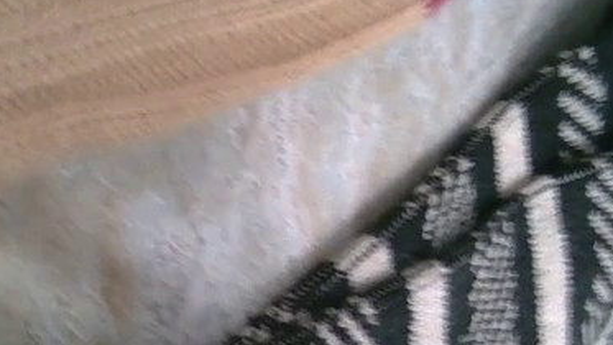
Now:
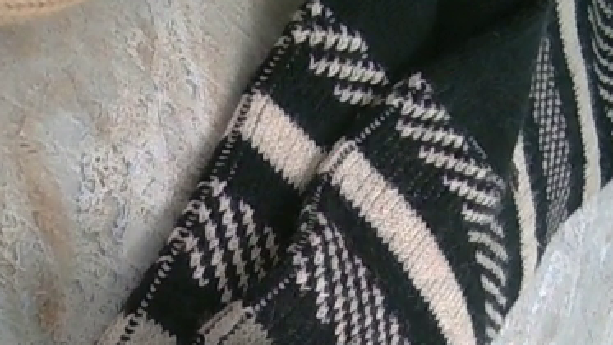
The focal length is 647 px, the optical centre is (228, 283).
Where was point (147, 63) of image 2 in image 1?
[243, 143]
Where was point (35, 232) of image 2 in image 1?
[101, 305]
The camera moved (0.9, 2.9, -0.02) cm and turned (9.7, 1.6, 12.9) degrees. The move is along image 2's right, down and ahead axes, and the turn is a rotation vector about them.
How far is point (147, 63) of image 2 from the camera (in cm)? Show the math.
Same point in image 1: (243, 143)
Lens distortion: small
Without the rotation = (243, 143) rotated by (-9.7, -1.6, -12.9) degrees = (206, 256)
Disparity in y = 256 - 63 = 193 px
Pixels from centre = 256 - 283 = -27 px
Depth = (focal length * move down - pixels from centre * move ahead) / disparity = (647 * 2.9 - (-27) * (-0.02)) / 193 = (1876.3 - 0.54) / 193 = 1875.76 / 193 = 9.7 cm
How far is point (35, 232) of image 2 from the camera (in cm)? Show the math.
Same point in image 1: (101, 305)
Lens distortion: small
Without the rotation = (101, 305) rotated by (-9.7, -1.6, -12.9) degrees = (100, 447)
Disparity in y = 447 - 232 = 215 px
Pixels from centre = 447 - 283 = 164 px
Depth = (focal length * move down - pixels from centre * move ahead) / disparity = (647 * 2.9 - 164 * (-0.02)) / 215 = (1876.3 - (-3.28)) / 215 = 1879.58 / 215 = 8.7 cm
